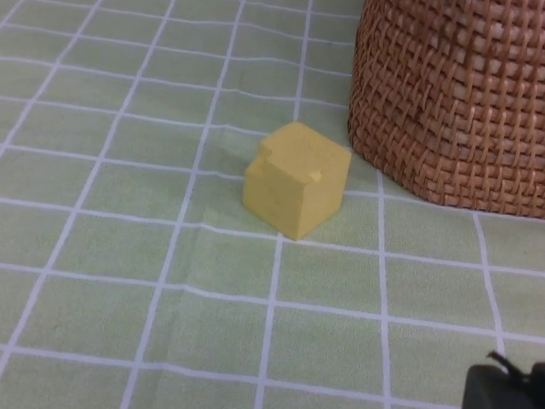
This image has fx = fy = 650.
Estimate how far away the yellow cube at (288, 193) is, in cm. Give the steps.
Physical size: about 4.9 cm
Opposite edges: (271, 226), (321, 135)
Size in the image = sqrt((321 - 271)^2 + (226 - 135)^2) = 104 px
Depth = focal length * physical size / size in the image = 650 * 4.9 / 104 = 30.6 cm
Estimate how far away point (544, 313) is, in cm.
28.9
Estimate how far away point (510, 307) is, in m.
0.289
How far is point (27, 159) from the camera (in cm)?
33.1
